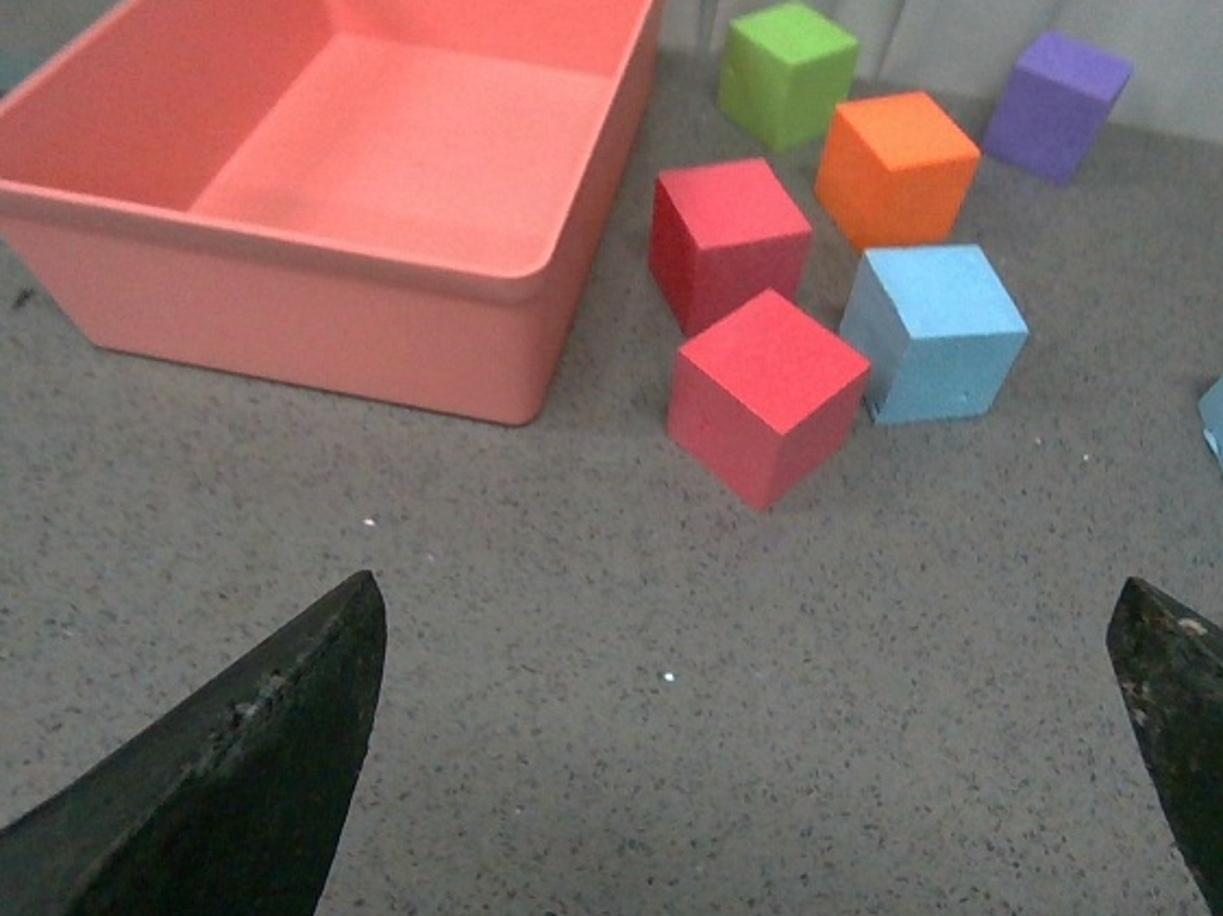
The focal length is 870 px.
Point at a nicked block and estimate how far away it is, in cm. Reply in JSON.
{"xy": [764, 384], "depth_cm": 34.9}
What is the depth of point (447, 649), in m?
0.327
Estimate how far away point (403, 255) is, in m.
0.312
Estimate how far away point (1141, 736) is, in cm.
9.5
